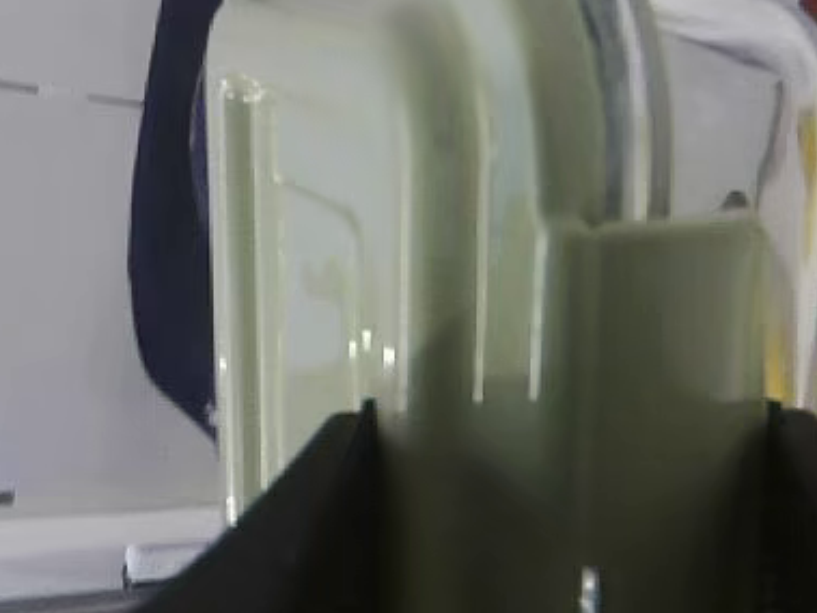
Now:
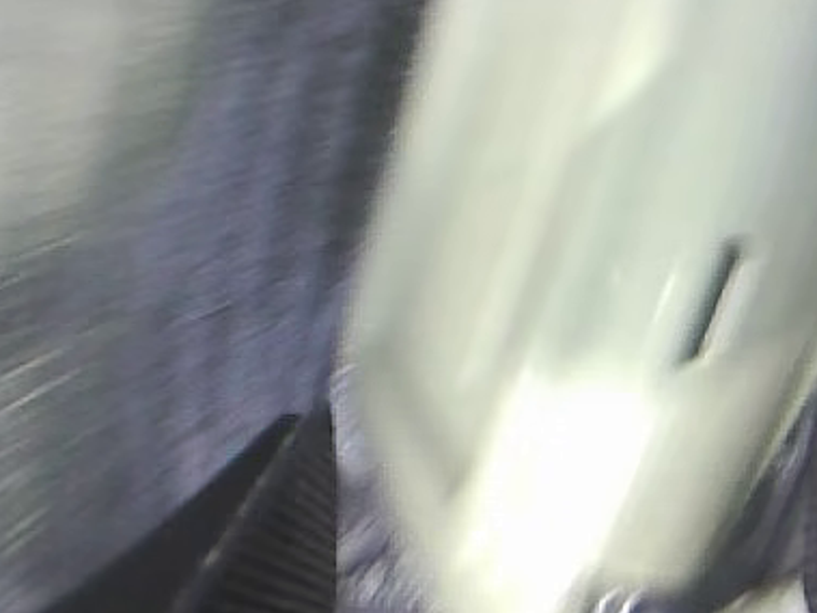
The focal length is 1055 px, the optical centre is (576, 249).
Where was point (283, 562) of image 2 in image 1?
on the gripper
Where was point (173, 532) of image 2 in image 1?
on the gripper
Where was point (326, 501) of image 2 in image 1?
on the gripper
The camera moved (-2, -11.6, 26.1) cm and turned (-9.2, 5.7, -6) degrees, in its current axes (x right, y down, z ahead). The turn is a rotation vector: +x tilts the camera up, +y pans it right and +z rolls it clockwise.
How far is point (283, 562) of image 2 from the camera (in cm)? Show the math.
In image 1: it moves with the camera, so can't triangulate
Depth ≈ 9.8 cm
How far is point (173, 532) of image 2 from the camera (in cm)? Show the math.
In image 1: it moves with the camera, so can't triangulate
Depth ≈ 8.9 cm
